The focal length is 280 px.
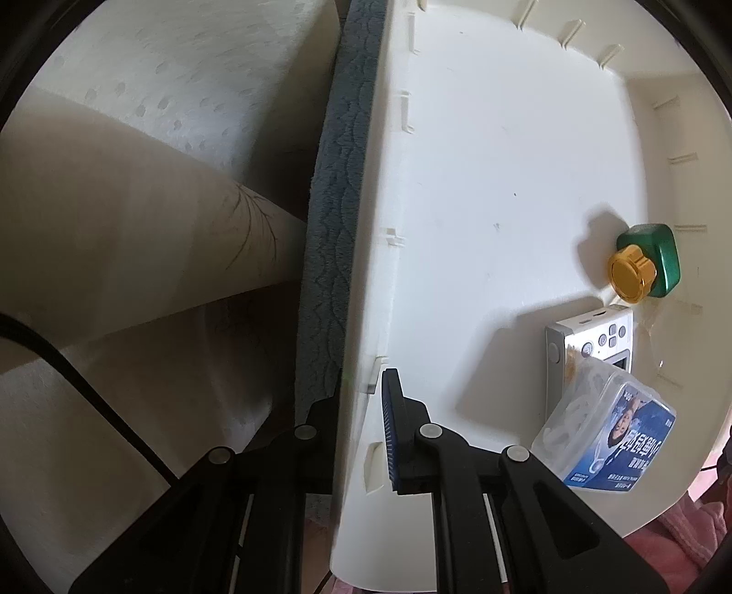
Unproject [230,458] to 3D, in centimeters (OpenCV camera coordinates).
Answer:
(-3.9, 4.3, 6.5)

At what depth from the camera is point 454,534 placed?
41 mm

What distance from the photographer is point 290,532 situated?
4.4cm

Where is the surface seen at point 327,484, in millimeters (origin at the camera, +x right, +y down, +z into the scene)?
(-11, 50, 67)

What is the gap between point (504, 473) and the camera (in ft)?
0.200

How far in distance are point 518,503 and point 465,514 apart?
0.016m

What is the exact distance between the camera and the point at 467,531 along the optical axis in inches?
1.63

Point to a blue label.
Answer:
[608, 438]

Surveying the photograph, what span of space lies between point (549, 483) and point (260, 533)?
72 millimetres

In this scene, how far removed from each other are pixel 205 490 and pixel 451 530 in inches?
2.34

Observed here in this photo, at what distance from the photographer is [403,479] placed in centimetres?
6.5

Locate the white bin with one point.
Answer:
(481, 160)

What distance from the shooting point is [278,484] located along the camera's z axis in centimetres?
5.8

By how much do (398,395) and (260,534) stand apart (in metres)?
0.069

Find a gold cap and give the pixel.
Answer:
(645, 267)

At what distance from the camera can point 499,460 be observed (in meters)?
0.066

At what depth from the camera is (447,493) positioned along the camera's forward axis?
0.053 m
